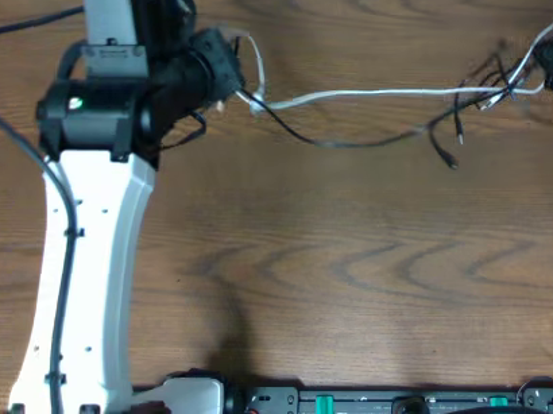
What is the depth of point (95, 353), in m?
0.40
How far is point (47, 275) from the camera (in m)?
0.41
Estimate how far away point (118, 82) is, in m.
0.45
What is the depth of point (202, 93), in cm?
59.0
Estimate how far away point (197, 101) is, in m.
0.59
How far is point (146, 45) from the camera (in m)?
0.49
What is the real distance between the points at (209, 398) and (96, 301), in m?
0.30
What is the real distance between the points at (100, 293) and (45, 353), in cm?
4.9
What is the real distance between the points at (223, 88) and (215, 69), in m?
0.02
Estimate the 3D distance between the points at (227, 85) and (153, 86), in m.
0.14
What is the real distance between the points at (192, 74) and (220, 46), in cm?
4.5
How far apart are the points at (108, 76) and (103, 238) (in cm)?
14.3
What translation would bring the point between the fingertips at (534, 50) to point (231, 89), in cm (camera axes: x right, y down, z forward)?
-32.9, 6.0, -10.8
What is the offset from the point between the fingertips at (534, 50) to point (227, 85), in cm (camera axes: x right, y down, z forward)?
-33.3, 5.6, -10.8
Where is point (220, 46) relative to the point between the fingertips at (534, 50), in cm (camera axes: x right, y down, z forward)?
-33.7, 2.0, -12.1
